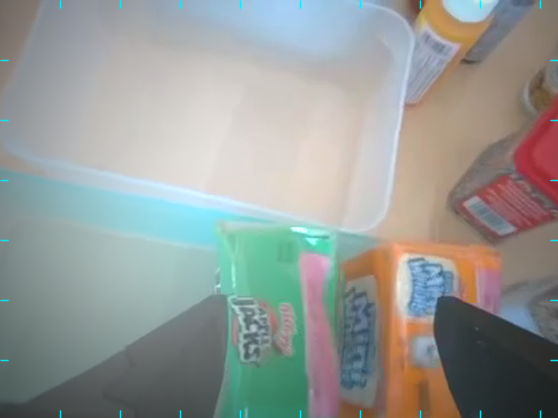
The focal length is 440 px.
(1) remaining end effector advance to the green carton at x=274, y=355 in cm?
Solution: 1.6 cm forward.
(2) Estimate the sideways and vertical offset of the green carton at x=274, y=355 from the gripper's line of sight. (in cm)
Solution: Move 1.7 cm left and 2.3 cm down.
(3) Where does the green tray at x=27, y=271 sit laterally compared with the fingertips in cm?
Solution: Just about 16.2 cm left.
